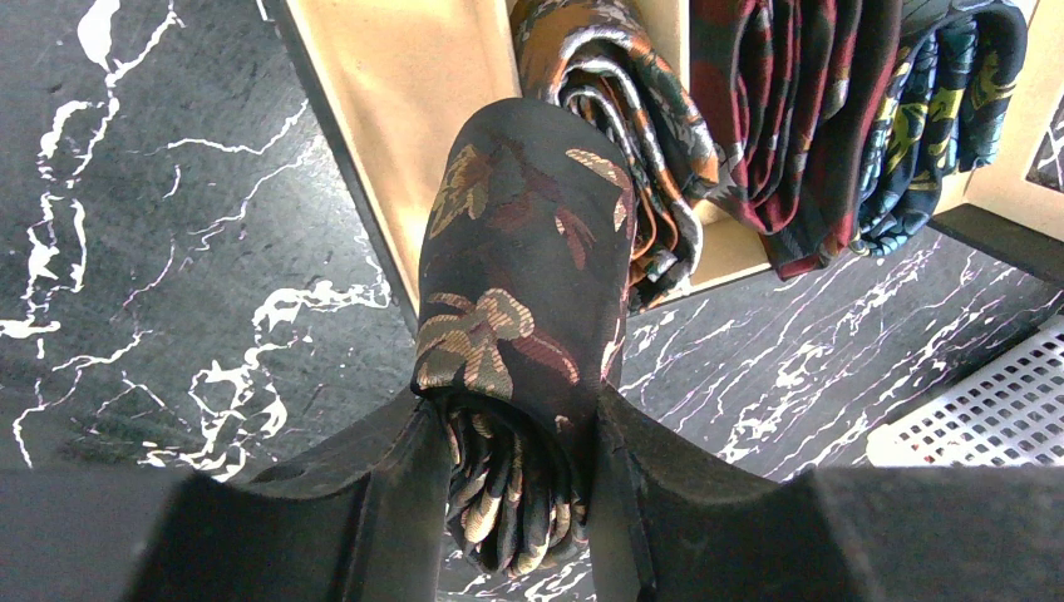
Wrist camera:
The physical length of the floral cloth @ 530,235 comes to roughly 111 millimeters.
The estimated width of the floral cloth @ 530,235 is 46 millimeters.
